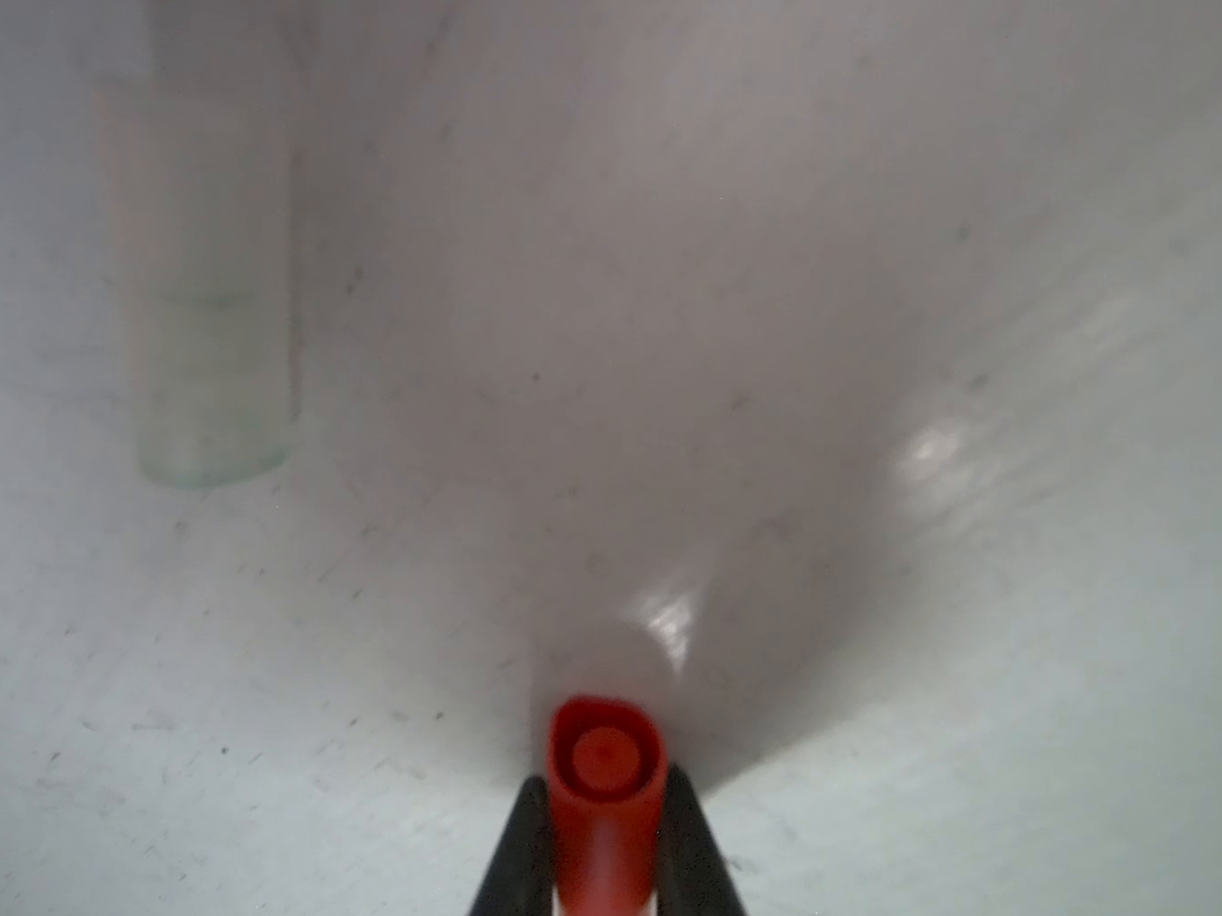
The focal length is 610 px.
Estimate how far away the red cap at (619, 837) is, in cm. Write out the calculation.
Physical size ≈ 1.4 cm
Edge pixels: (554, 830), (655, 841)
Size in pixels = sqrt((655 - 554)^2 + (841 - 830)^2) = 102 px
Depth = focal length * physical size / size in pixels = 610 * 1.4 / 102 = 8.4 cm
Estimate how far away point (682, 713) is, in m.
0.08
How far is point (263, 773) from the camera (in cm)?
10.5
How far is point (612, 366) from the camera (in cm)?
6.3
